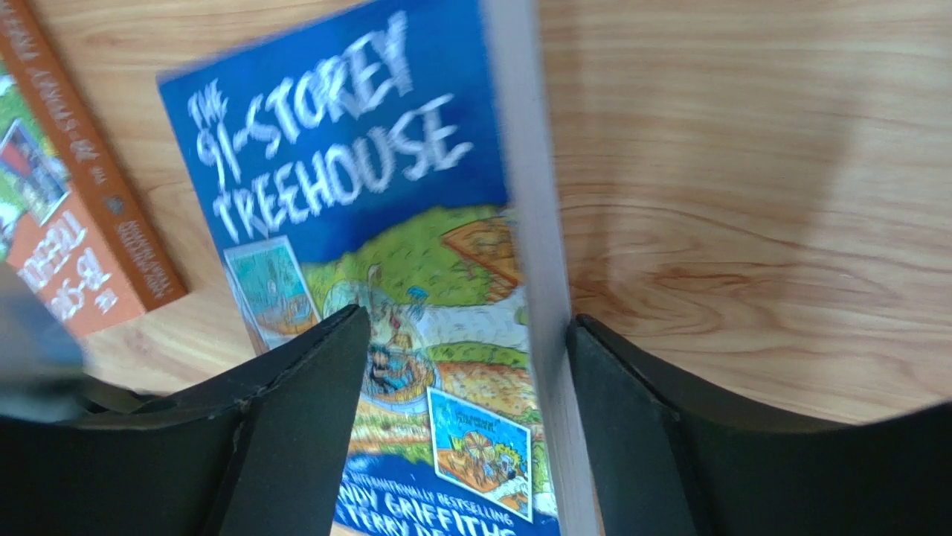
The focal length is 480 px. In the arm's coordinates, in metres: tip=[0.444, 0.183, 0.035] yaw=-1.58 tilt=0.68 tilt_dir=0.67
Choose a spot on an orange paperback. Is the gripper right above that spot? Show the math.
Orange paperback: at (68, 223)
Spot straight below the gripper: (467, 321)
Gap right in the image ≈ -0.210 m
Gap up in the image ≈ 0.009 m
Image right, in the arm's axes = (cos(yaw), sin(yaw)) = (cos(-1.58), sin(-1.58)) = (-0.009, -1.000)
Image up, in the arm's axes = (-sin(yaw), cos(yaw)) = (1.000, -0.009)
Move = gap right × image right + gap up × image up = -0.210 × (-0.009, -1.000) + 0.009 × (1.000, -0.009) = (0.011, 0.210) m
Goal = tip + move = (0.444, 0.183) + (0.011, 0.210) = (0.455, 0.393) m
Length of the move = √(0.011² + 0.210²) = 0.210 m
Lined up (within 0.02 m)? 0.210 ≥ 0.02, so no
